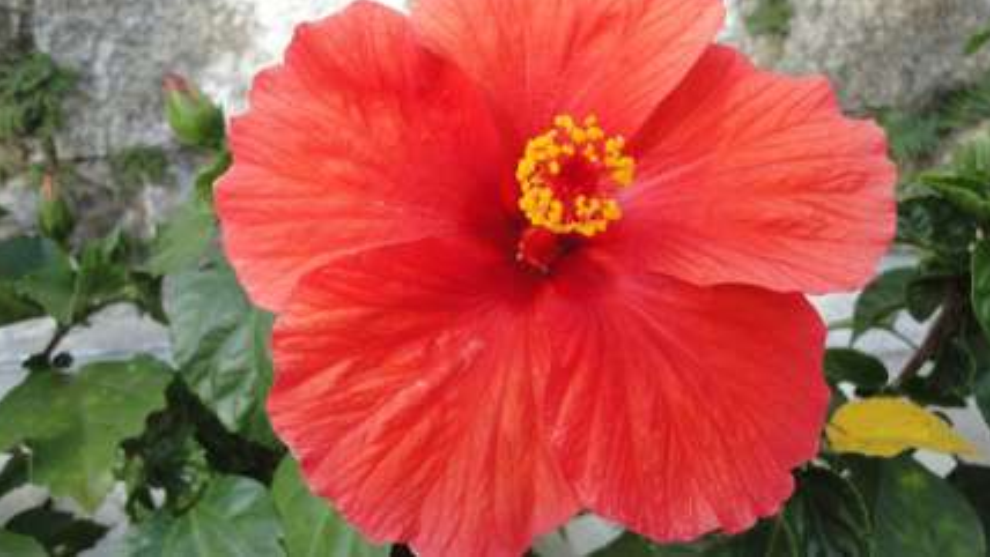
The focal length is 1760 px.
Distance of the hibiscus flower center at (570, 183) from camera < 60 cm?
Yes
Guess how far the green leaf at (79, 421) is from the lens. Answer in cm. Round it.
47 cm
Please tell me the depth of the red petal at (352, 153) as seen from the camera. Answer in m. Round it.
0.39 m
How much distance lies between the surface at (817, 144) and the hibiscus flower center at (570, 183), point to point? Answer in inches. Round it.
2 in
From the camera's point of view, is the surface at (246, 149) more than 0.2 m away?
Yes
